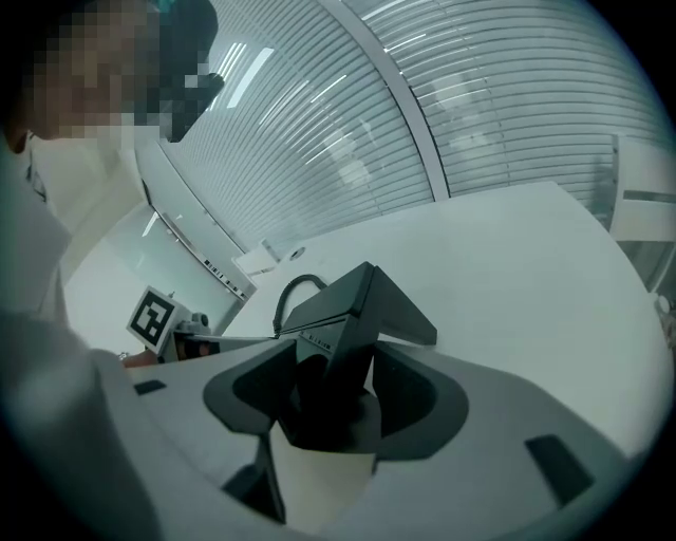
In the actual world, the point at column 267, row 325 is how far from the point at column 270, row 128?
Options: 55 cm | 23 cm | 35 cm
55 cm
Between the point at column 300, row 218 and the point at column 446, row 322, which is at greater depth?
Options: the point at column 446, row 322 | the point at column 300, row 218
the point at column 300, row 218
Where along the depth axis is the point at column 457, row 348, counting from the camera?
Options: 28 cm | 13 cm
13 cm
Give me the depth of the point at column 267, row 325.
Options: 33 cm | 68 cm | 16 cm
33 cm
The point at column 190, row 237 — depth?
Options: 237 cm | 772 cm | 428 cm | 132 cm
132 cm
